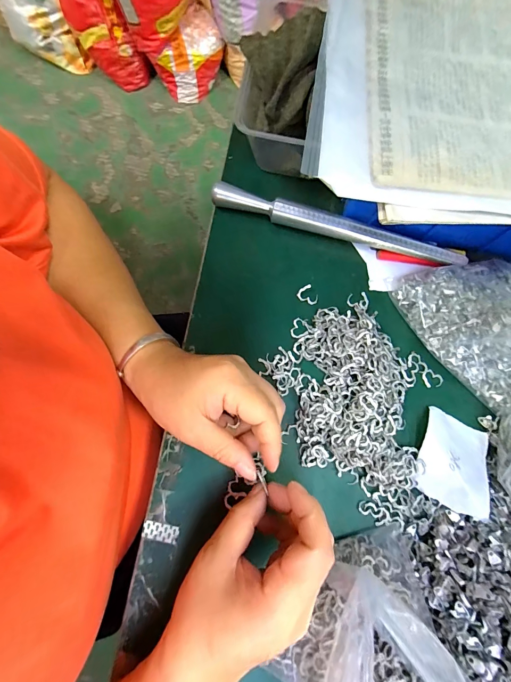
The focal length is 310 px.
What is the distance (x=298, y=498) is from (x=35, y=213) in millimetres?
235

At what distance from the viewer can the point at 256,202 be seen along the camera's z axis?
11.41 inches

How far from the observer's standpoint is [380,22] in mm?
228

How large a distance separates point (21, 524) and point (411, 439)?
0.27 m

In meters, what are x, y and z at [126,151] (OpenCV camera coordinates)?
(-0.499, -0.733, 1.183)

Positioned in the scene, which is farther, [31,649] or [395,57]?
[395,57]

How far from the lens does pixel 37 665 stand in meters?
0.15

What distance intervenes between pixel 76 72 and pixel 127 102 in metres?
0.31

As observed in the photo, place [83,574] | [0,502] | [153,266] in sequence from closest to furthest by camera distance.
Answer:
[0,502], [83,574], [153,266]

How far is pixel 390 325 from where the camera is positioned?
285mm

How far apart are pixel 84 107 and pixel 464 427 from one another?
5.517ft

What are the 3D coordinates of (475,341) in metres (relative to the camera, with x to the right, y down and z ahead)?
(0.185, 0.001, 0.258)

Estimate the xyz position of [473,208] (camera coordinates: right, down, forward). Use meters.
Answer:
(0.145, -0.088, 0.204)

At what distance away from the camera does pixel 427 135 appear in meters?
0.21

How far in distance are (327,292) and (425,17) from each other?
21.3 cm

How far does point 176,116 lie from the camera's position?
4.014ft

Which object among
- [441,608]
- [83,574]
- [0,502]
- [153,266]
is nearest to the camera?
[0,502]

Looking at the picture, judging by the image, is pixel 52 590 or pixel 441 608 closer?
pixel 52 590

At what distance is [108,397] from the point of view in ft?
0.66

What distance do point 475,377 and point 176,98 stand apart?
1.49 metres

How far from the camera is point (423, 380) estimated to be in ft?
0.90

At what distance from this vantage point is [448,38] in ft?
0.74
